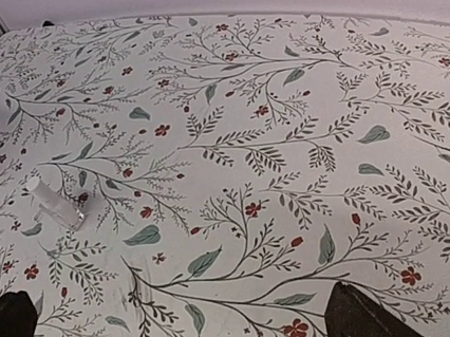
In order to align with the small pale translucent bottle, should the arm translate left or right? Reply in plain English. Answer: Left, as far as I can tell.
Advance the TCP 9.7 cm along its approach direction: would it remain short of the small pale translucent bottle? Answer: yep
